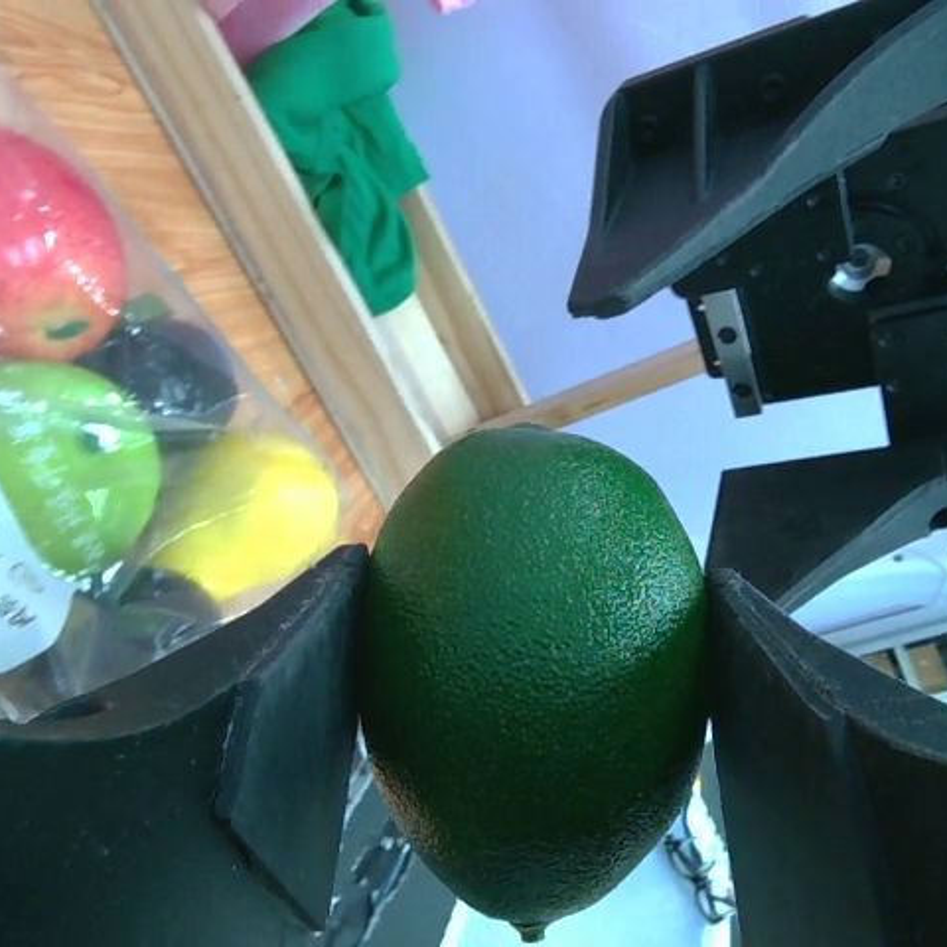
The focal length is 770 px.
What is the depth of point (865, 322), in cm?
22.1
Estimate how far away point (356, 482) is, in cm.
50.8
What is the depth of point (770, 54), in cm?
17.3
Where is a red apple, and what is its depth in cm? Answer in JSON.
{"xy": [10, 245], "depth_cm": 24.5}
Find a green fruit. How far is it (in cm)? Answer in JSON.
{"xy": [533, 636], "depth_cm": 11.1}
